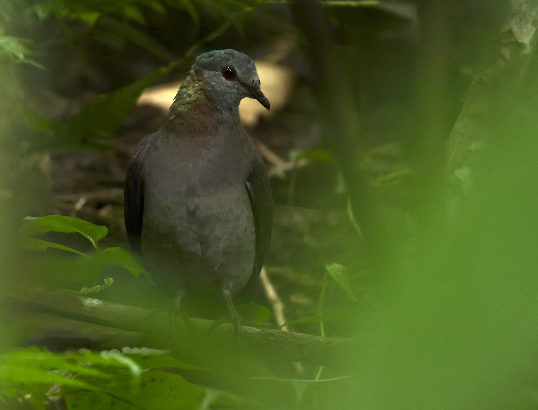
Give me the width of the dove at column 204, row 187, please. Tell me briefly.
My estimate is 12.1 cm.

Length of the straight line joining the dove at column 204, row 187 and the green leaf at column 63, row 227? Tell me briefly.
Roughly 16.2 cm.

